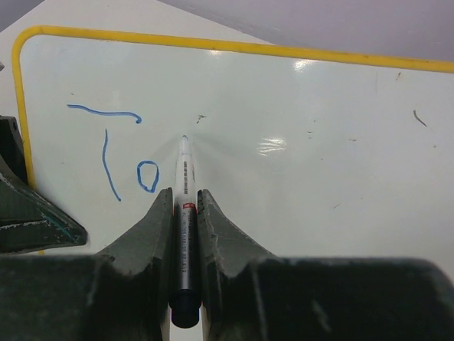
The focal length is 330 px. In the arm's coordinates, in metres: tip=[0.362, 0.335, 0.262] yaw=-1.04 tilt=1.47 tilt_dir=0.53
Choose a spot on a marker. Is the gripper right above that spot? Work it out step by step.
Marker: pixel (185, 279)
Going straight down, the gripper lands at: (186, 195)
Error right in the picture ≈ 0.001 m
Error up in the picture ≈ -0.044 m
Picture right, in the arm's axes = (cos(yaw), sin(yaw)) = (cos(-1.04), sin(-1.04)) = (0.506, -0.862)
Picture up, in the arm's axes = (-sin(yaw), cos(yaw)) = (0.862, 0.506)
Move = error right × picture right + error up × picture up = 0.001 × (0.506, -0.862) + (-0.044) × (0.862, 0.506) = (-0.037, -0.023) m
Target = tip + move = (0.362, 0.335) + (-0.037, -0.023) = (0.325, 0.312) m
Length of the move = √((-0.037)² + (-0.023)²) = 0.044 m
Lined up (within 0.02 m)? 0.044 ≥ 0.02, so no
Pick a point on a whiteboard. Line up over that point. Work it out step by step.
Whiteboard: pixel (354, 155)
Going straight down, the gripper lands at: (186, 195)
Error right in the picture ≈ 0.108 m
Error up in the picture ≈ 0.052 m
Picture right, in the arm's axes = (cos(yaw), sin(yaw)) = (cos(-1.04), sin(-1.04)) = (0.506, -0.862)
Picture up, in the arm's axes = (-sin(yaw), cos(yaw)) = (0.862, 0.506)
Move = error right × picture right + error up × picture up = 0.108 × (0.506, -0.862) + 0.052 × (0.862, 0.506) = (0.099, -0.067) m
Target = tip + move = (0.362, 0.335) + (0.099, -0.067) = (0.461, 0.268) m
Length of the move = √(0.099² + (-0.067)²) = 0.120 m
Lined up before moving (within 0.02 m)? 0.120 ≥ 0.02, so no
